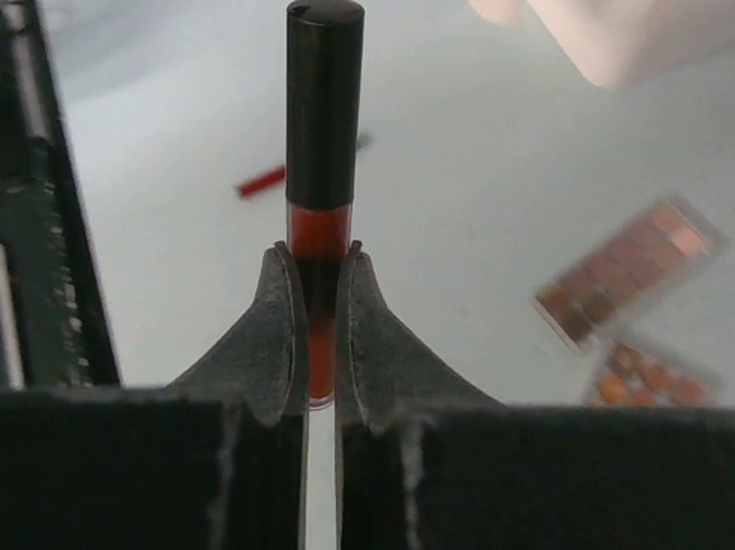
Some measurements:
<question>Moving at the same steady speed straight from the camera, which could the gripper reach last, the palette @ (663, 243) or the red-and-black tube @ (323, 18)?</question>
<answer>the palette</answer>
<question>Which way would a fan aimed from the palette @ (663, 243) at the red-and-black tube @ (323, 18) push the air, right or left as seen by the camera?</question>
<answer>left</answer>
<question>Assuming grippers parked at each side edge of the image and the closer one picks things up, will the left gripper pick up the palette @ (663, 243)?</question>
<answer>no</answer>
